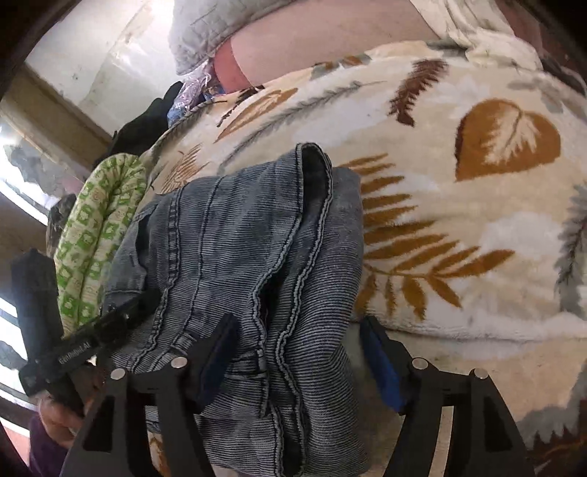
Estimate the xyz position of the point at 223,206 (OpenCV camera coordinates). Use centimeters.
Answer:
(-4.8, -3.4, 13.9)

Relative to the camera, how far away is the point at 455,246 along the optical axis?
11.4 cm

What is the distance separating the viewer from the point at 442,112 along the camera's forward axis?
0.512 ft

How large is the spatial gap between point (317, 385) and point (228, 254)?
0.288ft

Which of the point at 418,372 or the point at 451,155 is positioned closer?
the point at 418,372

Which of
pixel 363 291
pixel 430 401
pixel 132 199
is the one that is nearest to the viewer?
pixel 430 401

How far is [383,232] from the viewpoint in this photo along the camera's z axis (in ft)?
0.47

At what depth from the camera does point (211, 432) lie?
0.269ft

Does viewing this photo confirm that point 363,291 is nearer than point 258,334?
No

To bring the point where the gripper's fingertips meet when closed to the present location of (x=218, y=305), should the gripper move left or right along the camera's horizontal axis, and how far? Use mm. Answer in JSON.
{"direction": "left", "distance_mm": 46}

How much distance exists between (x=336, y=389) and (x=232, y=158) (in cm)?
30.8

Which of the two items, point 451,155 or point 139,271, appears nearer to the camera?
point 451,155

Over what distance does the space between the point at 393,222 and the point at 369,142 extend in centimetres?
9.3

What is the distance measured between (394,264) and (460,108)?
0.19m

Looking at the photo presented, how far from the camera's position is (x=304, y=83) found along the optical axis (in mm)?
320

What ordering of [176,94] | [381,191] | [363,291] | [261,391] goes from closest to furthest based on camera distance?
[261,391]
[363,291]
[381,191]
[176,94]

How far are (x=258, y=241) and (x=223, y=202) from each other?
41mm

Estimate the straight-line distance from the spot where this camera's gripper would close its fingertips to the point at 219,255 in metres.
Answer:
0.06

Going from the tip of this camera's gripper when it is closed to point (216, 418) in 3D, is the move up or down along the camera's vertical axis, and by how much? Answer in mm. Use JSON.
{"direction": "down", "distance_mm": 41}

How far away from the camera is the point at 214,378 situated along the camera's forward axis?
0.07 m

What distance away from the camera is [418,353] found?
9.9cm

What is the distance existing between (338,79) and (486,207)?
0.31 meters

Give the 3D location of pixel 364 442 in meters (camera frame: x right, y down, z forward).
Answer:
(0.036, 0.098, 0.087)

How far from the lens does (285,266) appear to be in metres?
0.11

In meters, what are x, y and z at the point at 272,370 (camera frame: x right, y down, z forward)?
(-0.010, 0.047, 0.086)

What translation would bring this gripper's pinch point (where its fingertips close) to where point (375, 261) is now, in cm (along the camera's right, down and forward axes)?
(4.8, -3.5, 0.7)

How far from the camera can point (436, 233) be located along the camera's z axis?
0.12 metres
